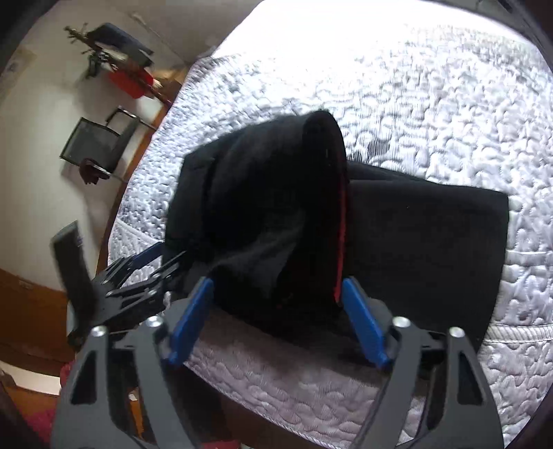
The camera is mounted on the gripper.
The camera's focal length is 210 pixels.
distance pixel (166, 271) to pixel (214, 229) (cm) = 7
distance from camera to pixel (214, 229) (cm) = 19
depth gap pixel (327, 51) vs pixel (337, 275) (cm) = 14
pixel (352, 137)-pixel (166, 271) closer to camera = pixel (166, 271)
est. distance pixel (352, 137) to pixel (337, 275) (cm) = 15
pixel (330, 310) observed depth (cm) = 17
